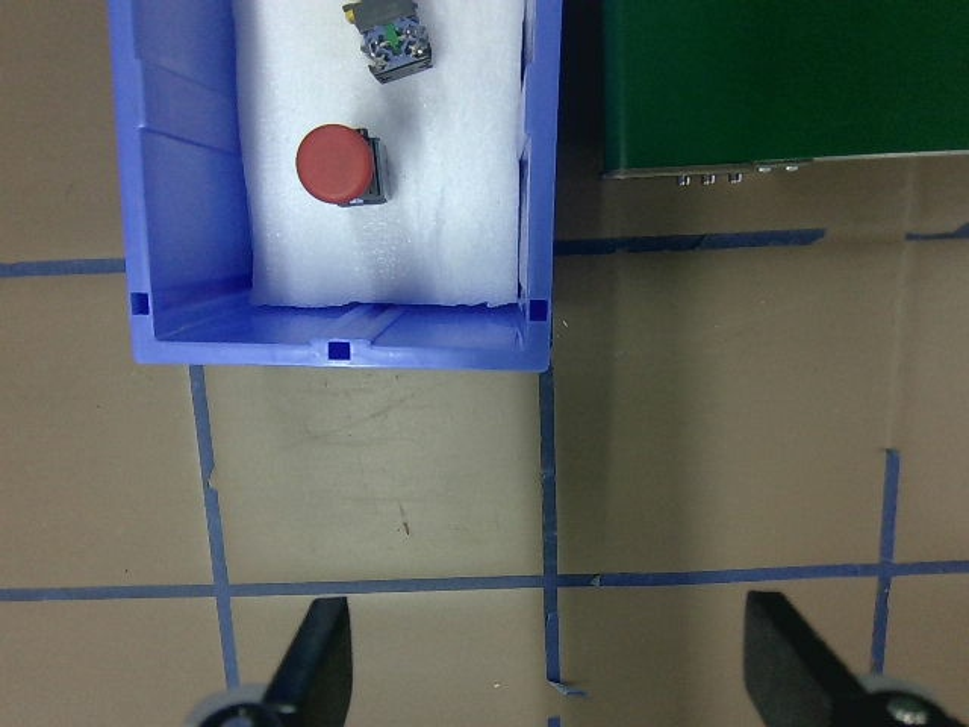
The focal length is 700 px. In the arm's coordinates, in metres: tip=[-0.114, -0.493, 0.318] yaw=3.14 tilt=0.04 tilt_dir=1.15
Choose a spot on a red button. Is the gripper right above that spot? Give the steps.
Red button: pixel (335, 165)
Going straight down, the gripper lands at: (517, 379)
Offset right in the picture ≈ -0.090 m
Offset up in the picture ≈ 0.129 m
Picture right, in the arm's axes = (cos(yaw), sin(yaw)) = (cos(3.14), sin(3.14)) = (-1.000, 0.002)
Picture up, in the arm's axes = (-sin(yaw), cos(yaw)) = (-0.002, -1.000)
Move = offset right × picture right + offset up × picture up = -0.090 × (-1.000, 0.002) + 0.129 × (-0.002, -1.000) = (0.090, -0.129) m
Target = tip + move = (-0.114, -0.493) + (0.090, -0.129) = (-0.024, -0.622) m
Length of the move = √(0.090² + (-0.129)²) = 0.157 m
Lined up (within 0.02 m)? 0.157 ≥ 0.02, so no
